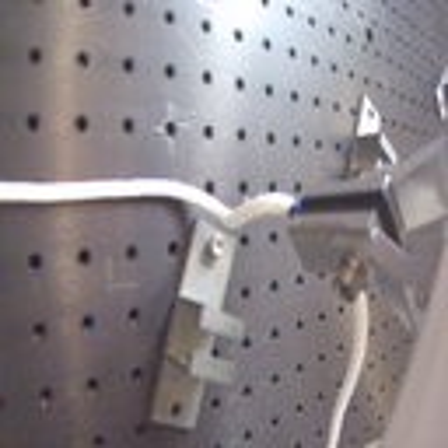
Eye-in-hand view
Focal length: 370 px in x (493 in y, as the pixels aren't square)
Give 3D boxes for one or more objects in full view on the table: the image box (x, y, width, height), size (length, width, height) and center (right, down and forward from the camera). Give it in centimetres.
1. silver metal bracket: [150, 220, 95, 210], [8.8, 3.1, 2.8], [-1.1, 4.4, 19.2] cm

